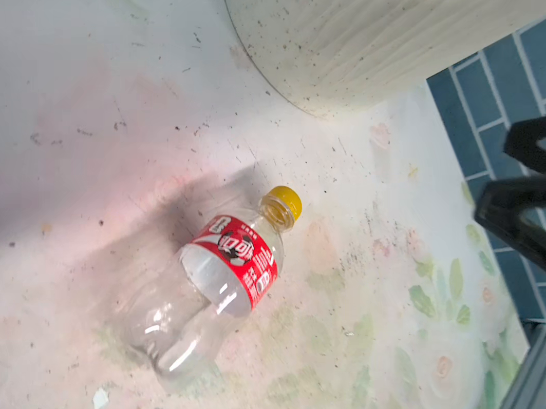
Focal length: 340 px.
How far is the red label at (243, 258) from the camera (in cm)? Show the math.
Actual span ≈ 5.6 cm
Opposite edges: (209, 222), (269, 286)
Span in pixels = √((269 - 209)² + (286 - 222)²) = 88 px
Depth = focal length × actual span / span in pixels = 340 × 5.6 / 88 = 21.6 cm
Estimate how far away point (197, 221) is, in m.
0.27
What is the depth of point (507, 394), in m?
0.47
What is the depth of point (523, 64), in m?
0.46
